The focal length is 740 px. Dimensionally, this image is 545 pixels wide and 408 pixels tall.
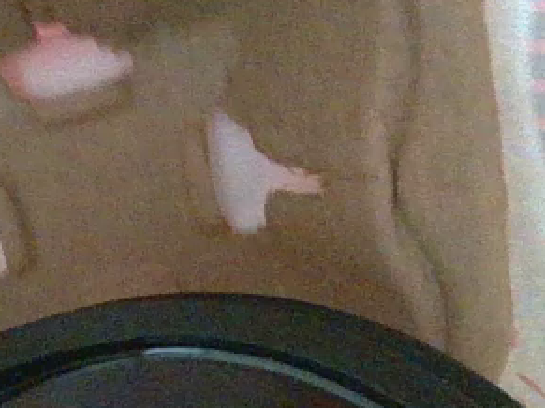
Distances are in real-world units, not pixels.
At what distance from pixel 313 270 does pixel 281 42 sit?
0.048 meters

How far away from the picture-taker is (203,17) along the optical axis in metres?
0.157

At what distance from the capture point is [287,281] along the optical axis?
5.87 inches

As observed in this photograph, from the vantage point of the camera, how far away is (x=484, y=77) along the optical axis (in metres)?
0.157

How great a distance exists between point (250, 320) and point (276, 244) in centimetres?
8.6

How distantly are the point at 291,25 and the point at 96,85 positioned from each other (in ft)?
0.140

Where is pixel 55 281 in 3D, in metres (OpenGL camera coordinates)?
(-0.044, -0.016, -0.143)

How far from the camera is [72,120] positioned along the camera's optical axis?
150 millimetres

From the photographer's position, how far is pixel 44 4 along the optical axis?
0.150 m

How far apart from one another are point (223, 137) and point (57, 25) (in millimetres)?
42

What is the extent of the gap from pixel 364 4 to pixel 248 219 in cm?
5.1

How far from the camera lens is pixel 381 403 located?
65 mm

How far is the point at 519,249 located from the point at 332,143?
0.042m

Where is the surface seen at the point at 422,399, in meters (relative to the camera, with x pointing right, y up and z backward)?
(0.013, -0.017, -0.065)

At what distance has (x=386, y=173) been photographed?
0.517 ft

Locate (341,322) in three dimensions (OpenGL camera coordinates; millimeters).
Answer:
(6, -11, -68)

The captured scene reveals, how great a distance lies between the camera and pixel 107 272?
145 millimetres

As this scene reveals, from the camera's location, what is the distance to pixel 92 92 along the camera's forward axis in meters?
0.152
